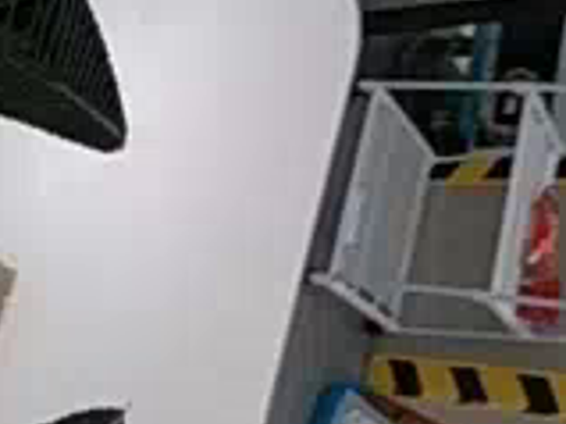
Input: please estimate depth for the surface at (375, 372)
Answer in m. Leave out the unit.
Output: 2.108
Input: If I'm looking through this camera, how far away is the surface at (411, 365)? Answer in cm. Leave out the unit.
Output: 204.6
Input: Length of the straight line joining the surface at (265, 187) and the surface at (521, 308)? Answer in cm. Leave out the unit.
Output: 146.0
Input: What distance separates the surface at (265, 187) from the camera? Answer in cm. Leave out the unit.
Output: 41.9
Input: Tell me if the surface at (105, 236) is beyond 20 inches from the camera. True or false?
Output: False
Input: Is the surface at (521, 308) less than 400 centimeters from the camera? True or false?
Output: True
